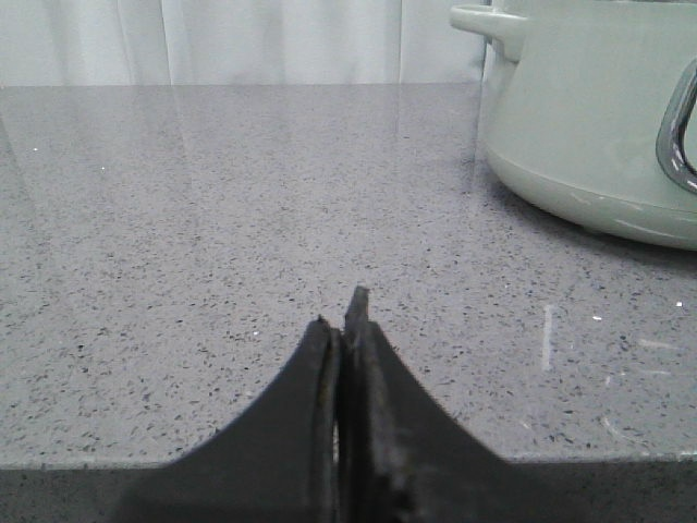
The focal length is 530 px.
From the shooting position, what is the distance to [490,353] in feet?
0.75

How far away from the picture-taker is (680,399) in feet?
0.67

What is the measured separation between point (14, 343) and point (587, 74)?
304 mm

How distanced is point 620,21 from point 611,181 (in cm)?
7.8

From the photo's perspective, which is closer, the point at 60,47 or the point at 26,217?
the point at 26,217

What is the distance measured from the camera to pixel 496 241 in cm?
32.0

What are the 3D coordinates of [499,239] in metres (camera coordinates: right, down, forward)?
(0.091, 0.001, 0.323)

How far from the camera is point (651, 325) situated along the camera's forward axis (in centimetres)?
24.5

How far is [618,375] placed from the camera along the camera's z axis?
0.22 meters

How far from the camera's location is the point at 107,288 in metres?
0.28

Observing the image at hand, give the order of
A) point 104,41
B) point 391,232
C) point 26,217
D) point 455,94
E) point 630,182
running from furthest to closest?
point 104,41 → point 455,94 → point 26,217 → point 391,232 → point 630,182

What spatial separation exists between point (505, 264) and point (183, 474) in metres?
0.26

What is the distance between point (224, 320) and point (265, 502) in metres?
0.20

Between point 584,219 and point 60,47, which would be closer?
point 584,219

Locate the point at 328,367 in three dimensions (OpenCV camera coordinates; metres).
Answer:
(-0.004, 0.025, 0.104)

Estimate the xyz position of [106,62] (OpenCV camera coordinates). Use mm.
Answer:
(-334, -240, 741)

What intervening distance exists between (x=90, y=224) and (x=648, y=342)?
12.78 inches

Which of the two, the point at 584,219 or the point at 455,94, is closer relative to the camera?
the point at 584,219

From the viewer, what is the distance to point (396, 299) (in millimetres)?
268

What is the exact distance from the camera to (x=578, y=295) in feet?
0.88

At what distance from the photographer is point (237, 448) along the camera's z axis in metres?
0.07

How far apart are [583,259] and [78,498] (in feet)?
0.86

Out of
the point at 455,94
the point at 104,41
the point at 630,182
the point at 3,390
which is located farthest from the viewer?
the point at 104,41
